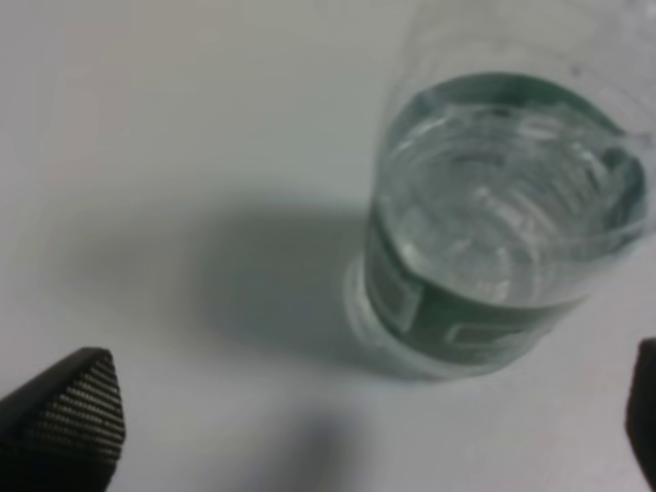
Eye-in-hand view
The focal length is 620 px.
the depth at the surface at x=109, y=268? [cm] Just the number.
17.7

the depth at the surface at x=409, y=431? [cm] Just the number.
16.2

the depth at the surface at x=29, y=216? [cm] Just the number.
18.3

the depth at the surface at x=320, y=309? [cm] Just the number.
17.6

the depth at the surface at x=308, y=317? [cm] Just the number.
17.4

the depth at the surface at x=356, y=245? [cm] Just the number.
18.5

